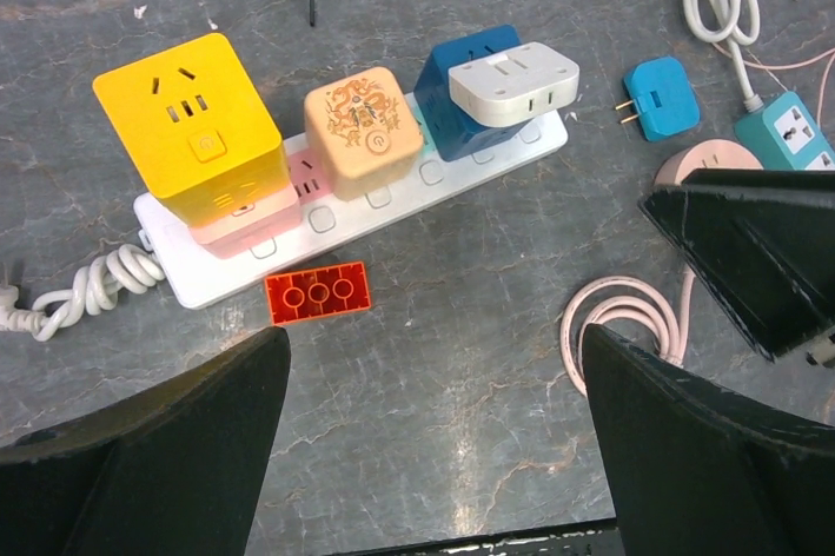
In the wrist camera's frame, what's the left/right, up/down and forward/back translation from the tan cube at (360, 126) to the whole power strip at (209, 278)? [millimetres]
=> Left 100 mm; down 87 mm; forward 29 mm.
To end up at the yellow cube at (194, 126), does the whole power strip have to move farther from the camera or closer to it?
=> Closer.
Would moving right or moving left take the gripper away from the white plug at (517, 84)?
=> Left.
